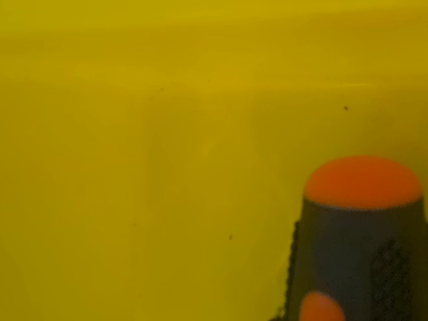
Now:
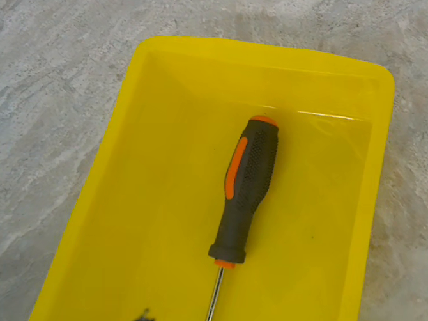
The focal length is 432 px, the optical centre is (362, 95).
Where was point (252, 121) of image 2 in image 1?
[314, 209]
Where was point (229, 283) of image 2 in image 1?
out of view
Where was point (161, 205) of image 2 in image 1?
out of view
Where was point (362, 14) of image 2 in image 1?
out of view
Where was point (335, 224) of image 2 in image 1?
out of view
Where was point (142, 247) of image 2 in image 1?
out of view
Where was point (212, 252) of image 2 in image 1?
out of view
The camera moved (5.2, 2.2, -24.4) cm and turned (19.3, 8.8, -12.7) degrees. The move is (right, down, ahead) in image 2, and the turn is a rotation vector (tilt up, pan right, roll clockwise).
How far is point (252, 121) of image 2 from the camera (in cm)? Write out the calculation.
Match in image 1: (314, 209)
Lens distortion: small, but non-square pixels can throw off triangulation
Depth ≈ 30.9 cm
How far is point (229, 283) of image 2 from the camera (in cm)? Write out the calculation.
Match in image 1: out of view, so can't triangulate
Depth ≈ 29.7 cm
